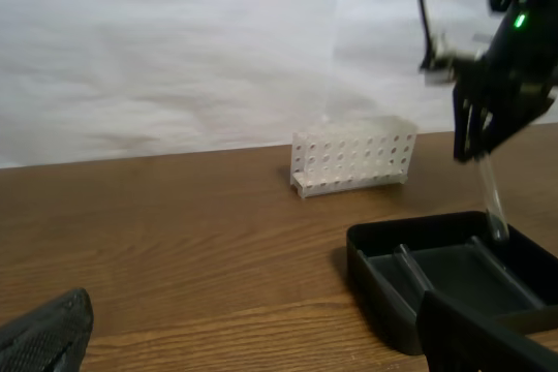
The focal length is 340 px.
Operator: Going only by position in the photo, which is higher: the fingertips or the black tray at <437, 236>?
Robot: In the photo, the black tray at <437, 236> appears higher than the fingertips.
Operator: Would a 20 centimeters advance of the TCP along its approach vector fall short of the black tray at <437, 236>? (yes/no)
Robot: yes
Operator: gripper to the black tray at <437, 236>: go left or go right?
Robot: The answer is right.
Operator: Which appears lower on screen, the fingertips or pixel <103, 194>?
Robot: In the image, the fingertips appear lower than pixel <103, 194>.
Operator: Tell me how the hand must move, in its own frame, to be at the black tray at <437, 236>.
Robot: Shift 19.6 centimeters to the right, 14.6 centimeters down and 25.8 centimeters forward.
